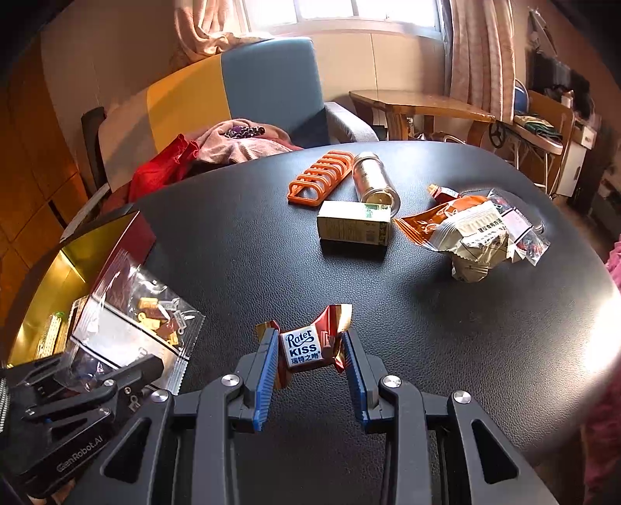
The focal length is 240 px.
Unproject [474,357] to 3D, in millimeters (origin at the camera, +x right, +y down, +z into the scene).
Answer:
(128, 66, 143)

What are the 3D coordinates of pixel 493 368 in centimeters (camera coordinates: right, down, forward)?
(14.2, 7.5, 13.3)

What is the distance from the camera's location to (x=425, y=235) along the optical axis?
182 millimetres

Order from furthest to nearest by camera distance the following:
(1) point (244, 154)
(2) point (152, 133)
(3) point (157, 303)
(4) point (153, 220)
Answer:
(2) point (152, 133) → (1) point (244, 154) → (4) point (153, 220) → (3) point (157, 303)

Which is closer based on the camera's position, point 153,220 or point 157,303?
point 157,303

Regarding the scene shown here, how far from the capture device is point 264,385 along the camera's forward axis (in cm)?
8.3

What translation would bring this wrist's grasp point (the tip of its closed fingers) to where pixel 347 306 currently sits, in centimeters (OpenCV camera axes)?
(2.1, -1.7, 0.3)

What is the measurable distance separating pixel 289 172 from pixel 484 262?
0.329 m

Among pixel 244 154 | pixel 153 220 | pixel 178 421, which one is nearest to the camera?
pixel 178 421

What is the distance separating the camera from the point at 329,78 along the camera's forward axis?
0.944 meters

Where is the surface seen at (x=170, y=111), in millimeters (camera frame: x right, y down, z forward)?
(-601, -692, 727)

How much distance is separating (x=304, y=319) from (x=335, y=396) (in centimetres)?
6.8

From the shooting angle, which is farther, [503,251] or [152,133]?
[152,133]

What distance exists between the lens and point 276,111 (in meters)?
0.792

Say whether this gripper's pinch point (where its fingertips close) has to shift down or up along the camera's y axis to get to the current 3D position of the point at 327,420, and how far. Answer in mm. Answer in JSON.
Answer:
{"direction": "down", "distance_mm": 63}

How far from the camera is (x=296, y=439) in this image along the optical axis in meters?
0.130

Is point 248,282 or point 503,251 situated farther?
point 248,282

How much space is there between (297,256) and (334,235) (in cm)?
4.3

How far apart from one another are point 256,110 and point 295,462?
3.397ft

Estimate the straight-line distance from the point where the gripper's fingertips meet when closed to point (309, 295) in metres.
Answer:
0.081

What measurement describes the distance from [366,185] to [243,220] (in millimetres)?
163

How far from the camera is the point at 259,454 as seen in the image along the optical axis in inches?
4.89

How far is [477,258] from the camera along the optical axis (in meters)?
0.146

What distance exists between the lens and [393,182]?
0.318m

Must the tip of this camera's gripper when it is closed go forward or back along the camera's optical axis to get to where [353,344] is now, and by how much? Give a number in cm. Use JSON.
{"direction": "back", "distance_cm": 2.3}

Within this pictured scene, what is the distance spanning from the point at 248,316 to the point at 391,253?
14.8 centimetres

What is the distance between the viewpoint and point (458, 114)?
62.1cm
